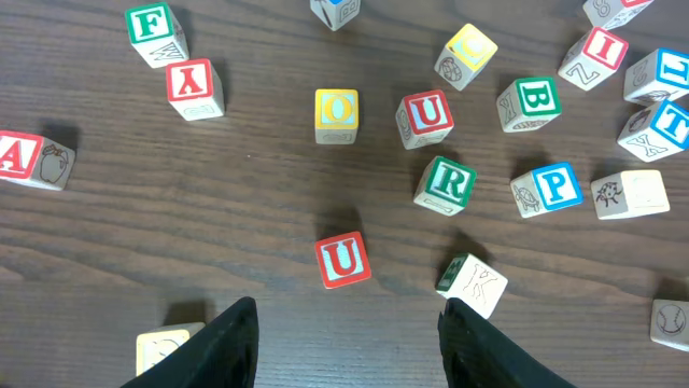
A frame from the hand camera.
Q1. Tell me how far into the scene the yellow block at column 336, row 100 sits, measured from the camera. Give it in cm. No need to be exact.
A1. Approximately 24 cm.

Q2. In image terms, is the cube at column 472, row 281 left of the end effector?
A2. Nope.

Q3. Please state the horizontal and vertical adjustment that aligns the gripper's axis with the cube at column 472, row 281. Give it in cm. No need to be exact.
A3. Right by 8 cm and down by 7 cm.

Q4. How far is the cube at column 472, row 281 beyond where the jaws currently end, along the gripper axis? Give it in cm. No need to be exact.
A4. Approximately 10 cm.

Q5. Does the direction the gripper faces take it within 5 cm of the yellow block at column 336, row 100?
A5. Yep.

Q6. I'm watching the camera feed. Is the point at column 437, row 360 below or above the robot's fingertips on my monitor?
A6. Below.

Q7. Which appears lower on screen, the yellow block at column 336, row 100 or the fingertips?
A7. The fingertips.

